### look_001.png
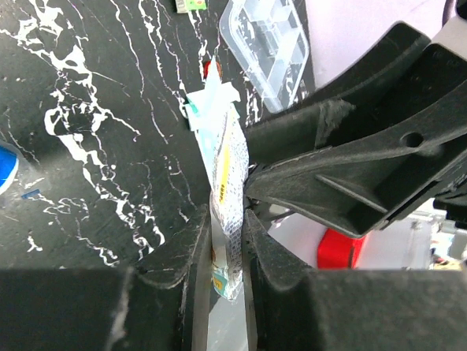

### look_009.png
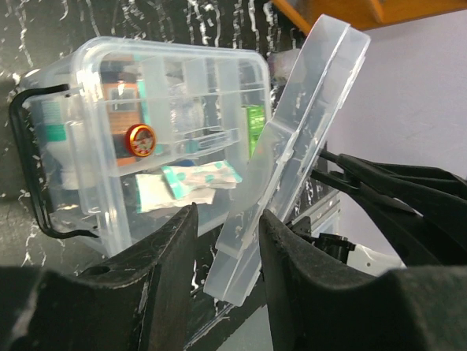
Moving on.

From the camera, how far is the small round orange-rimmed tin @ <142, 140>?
About 23.4 cm

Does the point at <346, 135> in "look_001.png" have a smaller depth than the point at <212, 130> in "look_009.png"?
Yep

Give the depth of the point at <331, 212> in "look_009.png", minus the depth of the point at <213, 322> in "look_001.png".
38.8 cm

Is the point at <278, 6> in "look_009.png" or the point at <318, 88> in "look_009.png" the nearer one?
The point at <318, 88> in "look_009.png"

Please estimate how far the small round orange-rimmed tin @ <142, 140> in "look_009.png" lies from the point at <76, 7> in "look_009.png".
About 17.3 cm

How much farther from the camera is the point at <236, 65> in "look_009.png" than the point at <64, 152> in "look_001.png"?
3.7 cm

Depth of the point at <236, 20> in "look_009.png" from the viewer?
About 48.1 cm

